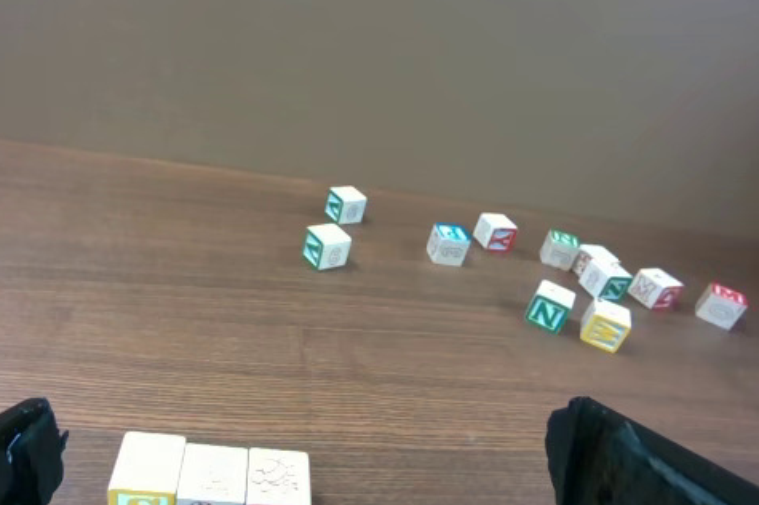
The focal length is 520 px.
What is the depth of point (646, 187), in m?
0.69
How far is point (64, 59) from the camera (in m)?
0.53
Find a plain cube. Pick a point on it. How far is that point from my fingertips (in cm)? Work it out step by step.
Where the fingertips would meet: at (308, 425), depth ≈ 9.5 cm
Plain cube: at (146, 470), depth ≈ 23.3 cm
Forward = object depth - fingertip depth = 23.3 - 9.5 = 13.8 cm
Right of the fingertips ≈ -7.4 cm
Down from the fingertips ≈ 6.9 cm
Total distance = sqrt(forward^2 + right^2 + down^2) = sqrt(13.8^2 + (-7.4)^2 + 6.9^2) = 17.1 cm
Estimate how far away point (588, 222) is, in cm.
68.6
